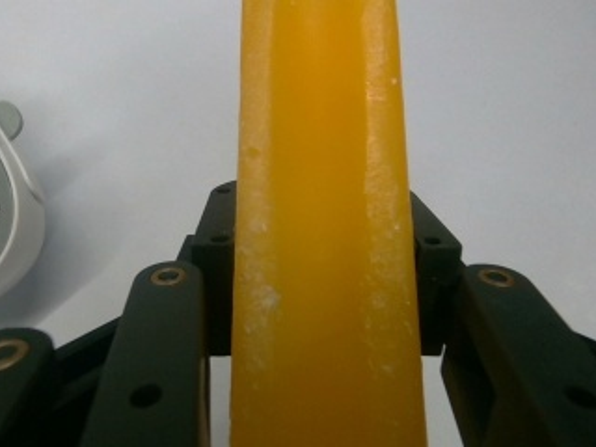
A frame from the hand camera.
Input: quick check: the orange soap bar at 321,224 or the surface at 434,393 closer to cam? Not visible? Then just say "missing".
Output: The orange soap bar at 321,224.
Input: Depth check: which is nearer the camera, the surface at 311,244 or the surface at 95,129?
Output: The surface at 311,244.
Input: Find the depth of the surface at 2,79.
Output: 22.6cm.
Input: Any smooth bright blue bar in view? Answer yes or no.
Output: No.
